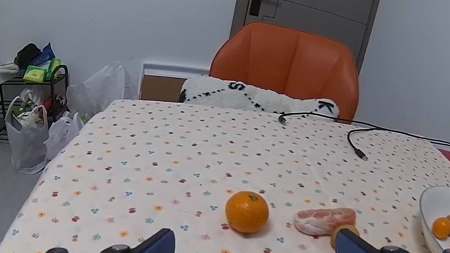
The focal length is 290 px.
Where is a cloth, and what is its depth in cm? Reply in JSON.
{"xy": [205, 90], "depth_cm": 80.3}
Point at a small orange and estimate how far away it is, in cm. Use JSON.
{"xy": [442, 226], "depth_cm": 28.0}
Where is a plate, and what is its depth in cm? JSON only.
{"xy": [440, 200], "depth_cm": 32.5}
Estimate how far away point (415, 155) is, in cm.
52.5
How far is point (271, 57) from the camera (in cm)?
89.1
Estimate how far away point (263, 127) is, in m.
0.48
